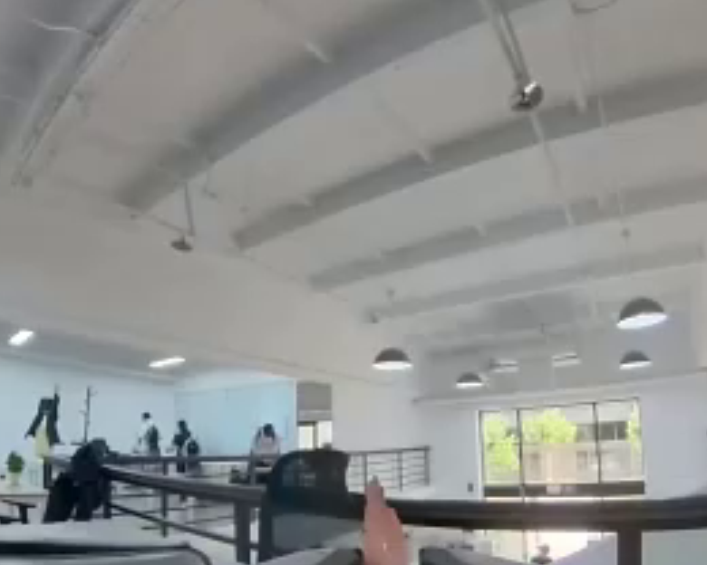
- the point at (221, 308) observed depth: 16.5 feet
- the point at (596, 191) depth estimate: 13.0 feet
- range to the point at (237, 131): 10.4 feet
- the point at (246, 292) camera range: 17.4 feet
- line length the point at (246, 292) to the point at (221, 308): 1.4 feet
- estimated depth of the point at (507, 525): 2.9 feet
